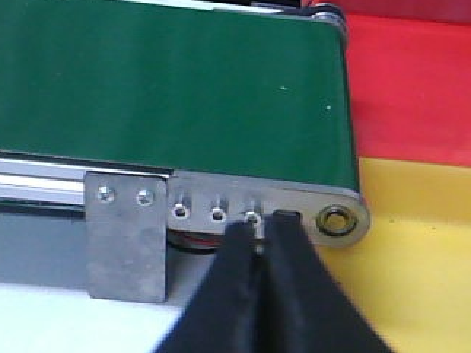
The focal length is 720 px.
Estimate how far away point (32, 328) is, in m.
0.302
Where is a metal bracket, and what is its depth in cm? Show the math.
Position in the image: (126, 204)
Opposite edges: (88, 237), (165, 237)
Apparent span = 165 − 88 = 77 px
Physical span ≈ 3.3 cm
Distance = focal length × physical span ÷ apparent span = 720 × 3.3 ÷ 77 = 30.9 cm
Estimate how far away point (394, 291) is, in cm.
33.4
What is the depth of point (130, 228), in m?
0.297
